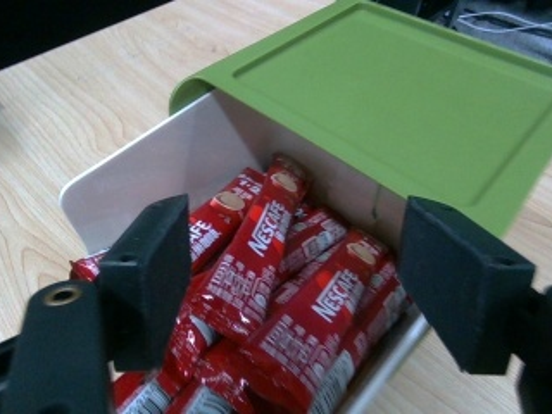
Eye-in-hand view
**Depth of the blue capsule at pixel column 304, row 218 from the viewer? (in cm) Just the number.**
Not found

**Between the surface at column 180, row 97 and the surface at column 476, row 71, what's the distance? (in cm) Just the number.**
14.1

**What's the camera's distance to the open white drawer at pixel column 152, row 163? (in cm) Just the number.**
17.4

